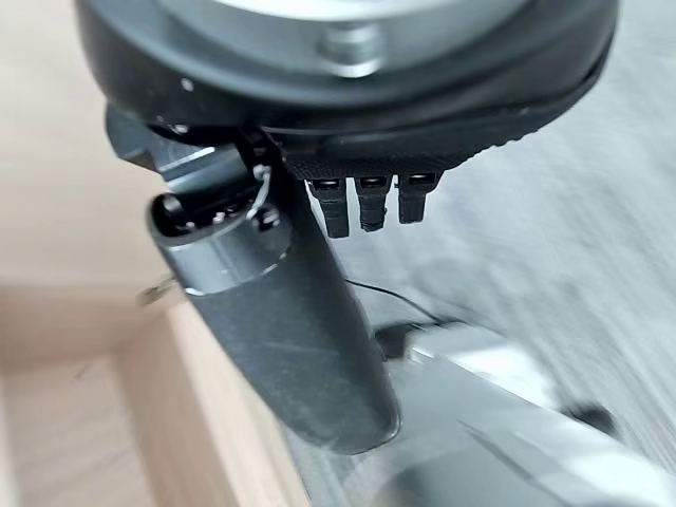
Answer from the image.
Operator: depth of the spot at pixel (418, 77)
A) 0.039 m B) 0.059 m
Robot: A
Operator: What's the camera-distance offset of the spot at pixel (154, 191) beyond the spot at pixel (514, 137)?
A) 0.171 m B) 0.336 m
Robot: B
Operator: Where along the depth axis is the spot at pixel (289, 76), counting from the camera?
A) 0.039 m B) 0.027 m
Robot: A
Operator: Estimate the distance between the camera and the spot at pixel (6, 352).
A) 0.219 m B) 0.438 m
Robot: B
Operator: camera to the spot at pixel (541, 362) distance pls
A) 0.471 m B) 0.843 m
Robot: A
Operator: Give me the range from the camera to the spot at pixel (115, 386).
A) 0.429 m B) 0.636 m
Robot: B
